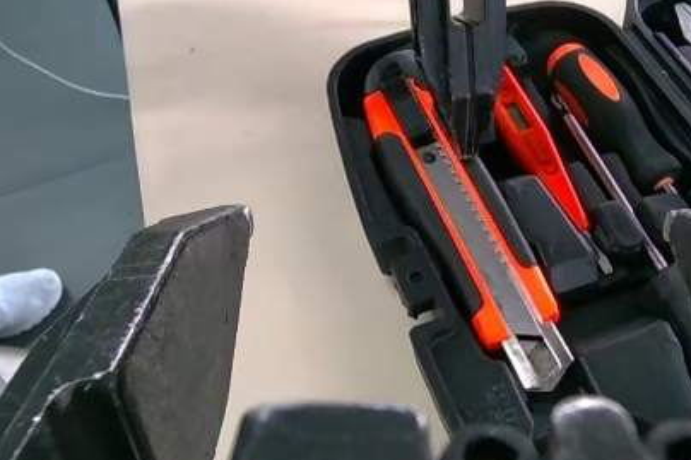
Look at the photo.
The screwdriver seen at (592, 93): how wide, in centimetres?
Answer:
Looks like 2.3 centimetres.
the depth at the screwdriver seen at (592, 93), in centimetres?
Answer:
Around 29.2 centimetres.
